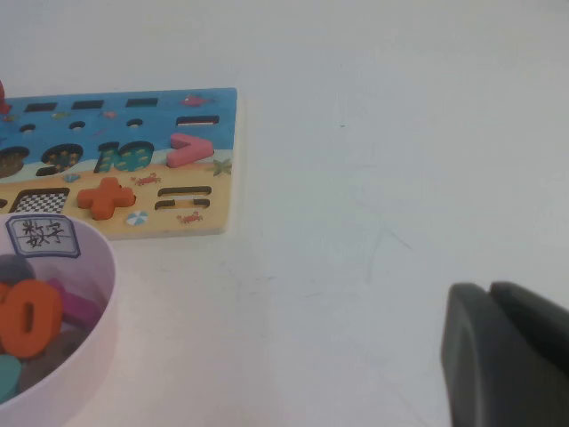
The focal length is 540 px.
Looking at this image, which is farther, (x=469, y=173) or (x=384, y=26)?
(x=384, y=26)

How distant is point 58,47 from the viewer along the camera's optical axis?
546 mm

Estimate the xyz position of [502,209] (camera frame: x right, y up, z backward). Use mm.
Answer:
(137, 6, -329)

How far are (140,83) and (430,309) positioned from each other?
33.2 centimetres

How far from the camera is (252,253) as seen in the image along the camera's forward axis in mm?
314

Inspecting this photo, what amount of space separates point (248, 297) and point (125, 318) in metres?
0.065

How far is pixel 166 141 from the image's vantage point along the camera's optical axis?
1.299 feet

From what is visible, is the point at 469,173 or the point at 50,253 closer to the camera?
the point at 50,253

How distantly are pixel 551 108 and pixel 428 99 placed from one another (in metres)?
0.091

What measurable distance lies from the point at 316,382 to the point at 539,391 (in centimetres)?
18.5

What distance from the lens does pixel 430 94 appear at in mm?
439

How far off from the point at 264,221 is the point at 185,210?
0.051 m

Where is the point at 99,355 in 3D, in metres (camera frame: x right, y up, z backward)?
(-0.079, -0.060, -0.239)

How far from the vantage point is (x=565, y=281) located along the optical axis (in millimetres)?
284

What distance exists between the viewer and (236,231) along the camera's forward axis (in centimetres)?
32.9

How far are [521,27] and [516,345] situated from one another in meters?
0.526

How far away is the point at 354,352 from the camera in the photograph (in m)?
0.260

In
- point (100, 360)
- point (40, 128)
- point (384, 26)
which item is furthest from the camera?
point (384, 26)

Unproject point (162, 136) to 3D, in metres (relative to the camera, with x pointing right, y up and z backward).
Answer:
(-0.086, 0.062, -0.401)

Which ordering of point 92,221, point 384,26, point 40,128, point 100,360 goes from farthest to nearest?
point 384,26, point 40,128, point 92,221, point 100,360

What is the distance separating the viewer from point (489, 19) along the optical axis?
0.546 meters

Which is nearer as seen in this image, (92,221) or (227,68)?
(92,221)

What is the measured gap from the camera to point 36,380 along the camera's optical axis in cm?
24.8
